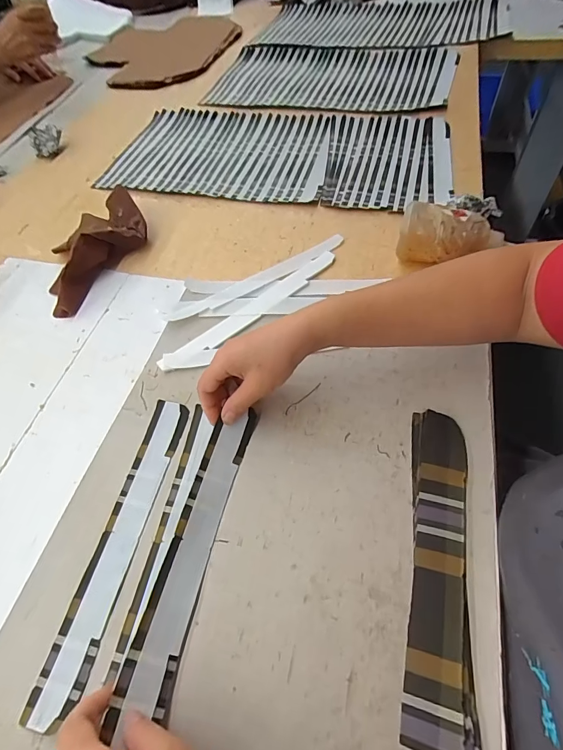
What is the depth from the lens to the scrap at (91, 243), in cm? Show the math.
Edge pixels: (49, 293), (138, 206)
True size across the line of sight ≈ 16.9 cm
Apparent size = sqrt((138 - 49)^2 + (293 - 206)^2) = 124 px
Focal length ≈ 390 px
Depth = focal length * true size / apparent size = 390 * 16.9 / 124 = 53.2 cm
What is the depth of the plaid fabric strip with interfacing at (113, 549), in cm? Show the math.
Edge pixels: (178, 404), (40, 734)
True size across the line of sight ≈ 31.1 cm
Apparent size = sqrt((178 - 40)^2 + (734 - 404)^2) = 358 px
Depth = focal length * true size / apparent size = 390 * 31.1 / 358 = 33.9 cm
